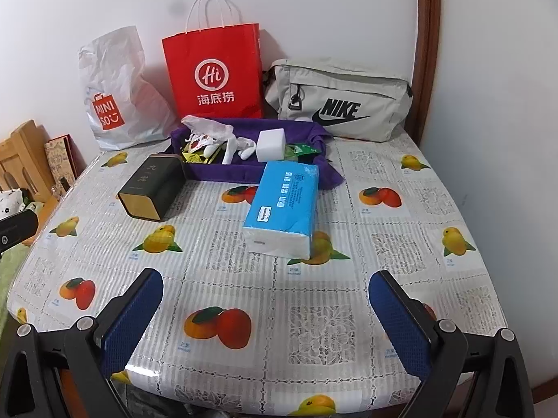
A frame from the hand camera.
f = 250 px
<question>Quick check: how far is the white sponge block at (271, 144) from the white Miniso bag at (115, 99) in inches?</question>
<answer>My estimate is 15.9 in.</answer>
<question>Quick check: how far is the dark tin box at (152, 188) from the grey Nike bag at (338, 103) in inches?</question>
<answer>My estimate is 17.4 in.</answer>
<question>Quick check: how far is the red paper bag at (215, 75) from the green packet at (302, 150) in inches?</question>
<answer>My estimate is 11.7 in.</answer>
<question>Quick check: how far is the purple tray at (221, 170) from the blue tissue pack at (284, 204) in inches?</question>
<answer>My estimate is 7.0 in.</answer>
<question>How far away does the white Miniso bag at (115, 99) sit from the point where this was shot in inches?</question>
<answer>Approximately 19.4 in.</answer>
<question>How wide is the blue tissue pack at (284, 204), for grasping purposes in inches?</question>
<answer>3.5 in</answer>
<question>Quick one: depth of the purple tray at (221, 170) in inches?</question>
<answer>Maybe 18.4 in.</answer>
